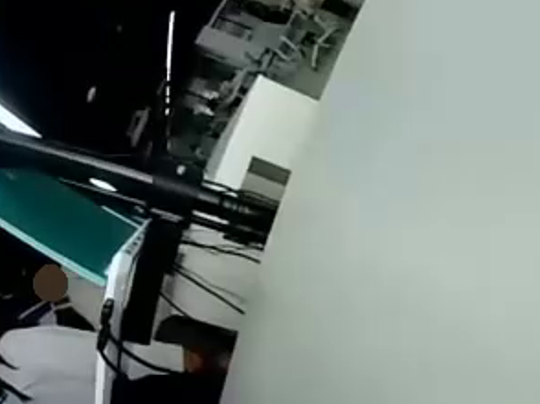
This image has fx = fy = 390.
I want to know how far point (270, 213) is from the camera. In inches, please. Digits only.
20.2
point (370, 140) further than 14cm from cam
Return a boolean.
True
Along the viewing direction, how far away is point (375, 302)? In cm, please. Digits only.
20.2
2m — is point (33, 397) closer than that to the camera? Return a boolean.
True
